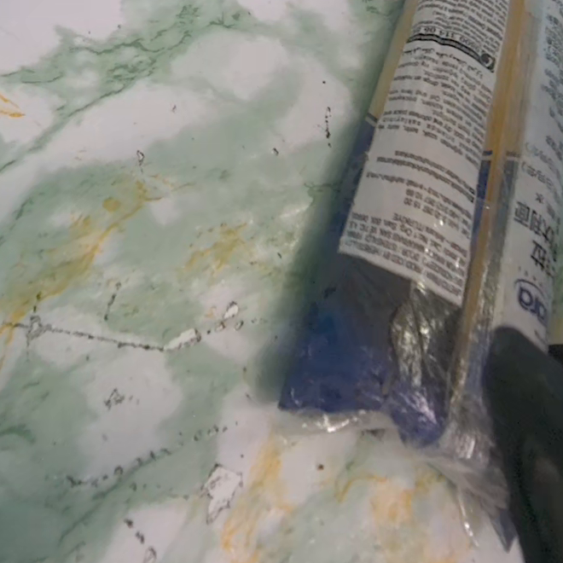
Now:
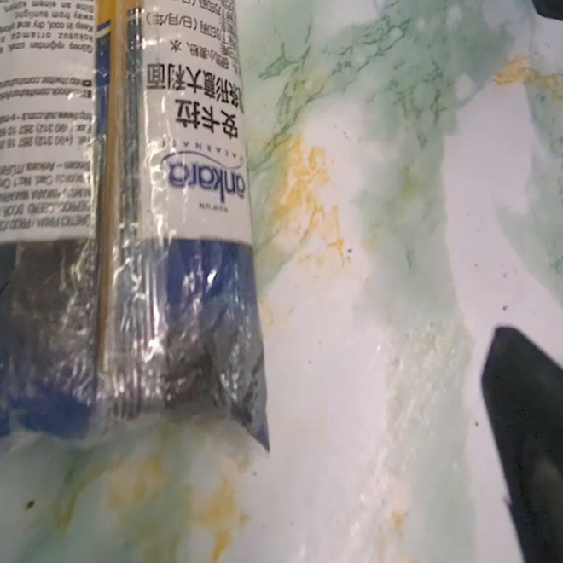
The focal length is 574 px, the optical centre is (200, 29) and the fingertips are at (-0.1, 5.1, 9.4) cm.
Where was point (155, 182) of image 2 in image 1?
[511, 294]
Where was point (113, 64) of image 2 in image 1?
[490, 186]
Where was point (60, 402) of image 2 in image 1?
[420, 416]
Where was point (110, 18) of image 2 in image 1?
[493, 150]
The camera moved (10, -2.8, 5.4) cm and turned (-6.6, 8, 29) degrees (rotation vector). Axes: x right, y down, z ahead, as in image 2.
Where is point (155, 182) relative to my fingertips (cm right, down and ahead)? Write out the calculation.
Same point in image 1: (511, 294)
Lens distortion: small
Corrected for the turn = (511, 294) rotated by (6.6, -8, -29) degrees = (473, 60)
Parallax in x = 473 - 155 = 318 px
Pixels from centre = 473 - 200 = 273 px
Depth = (focal length · move right - pixels from centre · move ahead) / parallax = (574 · 10 - 273 · 5.4) / 318 = (5740 - 1474.2) / 318 = 4265.8 / 318 = 13.4 cm
Right of the camera ≈ -1.1 cm
Down from the camera ≈ 3.3 cm
From the fingertips = (right, down, depth) - fingertips = (-1.1, 3.3, 13.4) - (-0.1, 5.1, 9.4) = (-1.0, -1.8, 4.0) cm
Between the fingers? no
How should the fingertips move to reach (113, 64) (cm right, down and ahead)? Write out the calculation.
Same point in image 1: (490, 186)
Lens distortion: small
Corrected for the turn = (490, 186) rotated by (6.6, -8, -29) degrees = (416, -16)
Parallax in x = 416 - 113 = 303 px
Pixels from centre = 416 - 200 = 216 px
Depth = (focal length · move right - pixels from centre · move ahead) / parallax = (574 · 10 - 216 · 5.4) / 303 = (5740 - 1166.4) / 303 = 4573.6 / 303 = 15.1 cm
Right of the camera = (x - centre x) · depth / focal length = (113 - 200) · 15.1 / 574 = -2.3 cm
Down from the camera = (y - centre y) · depth / focal length = (64 - 29) · 15.1 / 574 = 0.9 cm
From the fingertips = (right, down, depth) - fingertips = (-2.3, 0.9, 15.1) - (-0.1, 5.1, 9.4) = (-2.2, -4.2, 5.7) cm
Between the fingers? no
